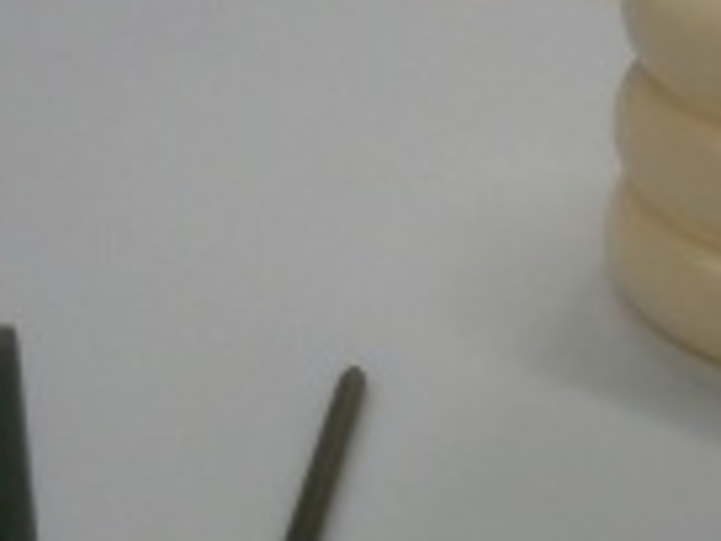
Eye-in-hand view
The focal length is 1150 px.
Which one is less deep in the scene, point (283, 464) or point (601, 124)?
Answer: point (283, 464)
Guess how far point (564, 469) is from the lens. Report lengths in cm.
Answer: 26.3 centimeters
ok so point (400, 437) and point (235, 39), which one is further away from the camera in this shot
Answer: point (235, 39)
How far apart are point (713, 23) and point (564, 469) in real space, point to point, in cm?
Answer: 10.3 centimeters
need distance point (283, 464) to point (601, 124)
Report lengths in cm.
Answer: 19.3 centimeters
Estimate the camera's range to point (267, 400). Report lengths in cm.
Answer: 28.9 centimeters
How far do you reckon point (267, 400) is from point (235, 39), in cm?
Answer: 23.0 centimeters
Looking at this photo, what's the depth of point (713, 23), in cm?
Answer: 24.6 centimeters
